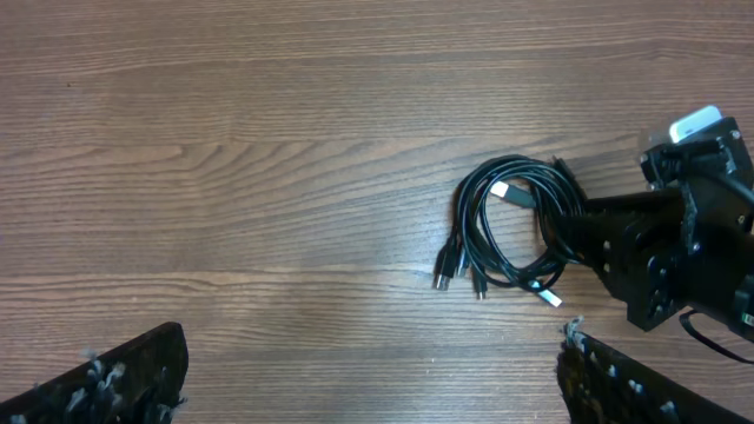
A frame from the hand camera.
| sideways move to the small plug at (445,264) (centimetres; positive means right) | +6.1 |
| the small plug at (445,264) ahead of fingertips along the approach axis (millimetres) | 219 |
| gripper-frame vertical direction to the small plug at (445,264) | down |
